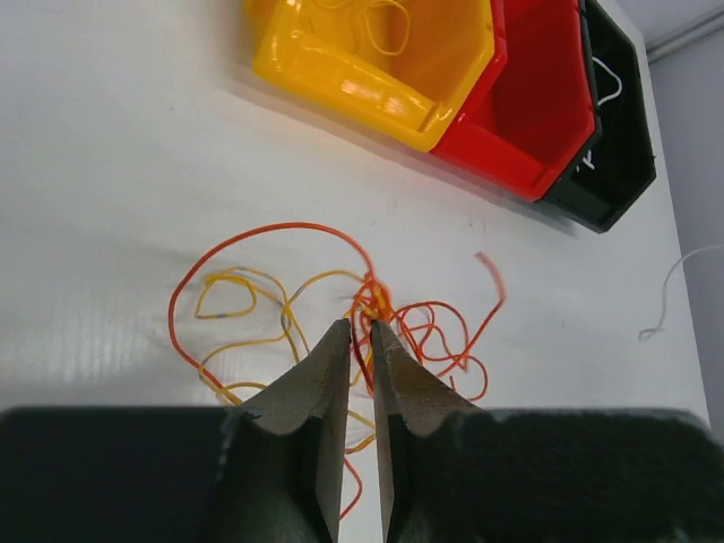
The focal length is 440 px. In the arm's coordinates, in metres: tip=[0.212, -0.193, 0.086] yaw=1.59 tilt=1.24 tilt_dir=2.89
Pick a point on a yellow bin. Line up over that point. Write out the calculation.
Yellow bin: at (396, 65)
Going straight down, the gripper lands at: (255, 354)
Gap right in the picture: about 0.080 m
Gap up in the picture: about 0.198 m
Picture right, in the arm's axes = (cos(yaw), sin(yaw)) = (cos(1.59), sin(1.59)) = (-0.019, 1.000)
Picture up, in the arm's axes = (-sin(yaw), cos(yaw)) = (-1.000, -0.019)
Move = gap right * picture right + gap up * picture up = 0.080 * (-0.019, 1.000) + 0.198 * (-1.000, -0.019) = (-0.200, 0.076) m
Goal = tip + move = (0.212, -0.193) + (-0.200, 0.076) = (0.012, -0.117) m
Distance to move = sqrt((-0.200)^2 + 0.076^2) = 0.214 m
Lined up before the move (within 0.02 m)? 0.214 >= 0.02, so no
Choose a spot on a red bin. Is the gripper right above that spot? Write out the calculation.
Red bin: at (526, 125)
Going straight down, the gripper lands at: (255, 354)
Gap right in the picture: about 0.203 m
Gap up in the picture: about 0.192 m
Picture right, in the arm's axes = (cos(yaw), sin(yaw)) = (cos(1.59), sin(1.59)) = (-0.019, 1.000)
Picture up, in the arm's axes = (-sin(yaw), cos(yaw)) = (-1.000, -0.019)
Move = gap right * picture right + gap up * picture up = 0.203 * (-0.019, 1.000) + 0.192 * (-1.000, -0.019) = (-0.196, 0.199) m
Goal = tip + move = (0.212, -0.193) + (-0.196, 0.199) = (0.016, 0.006) m
Distance to move = sqrt((-0.196)^2 + 0.199^2) = 0.279 m
Lined up (within 0.02 m)? 0.279 >= 0.02, so no
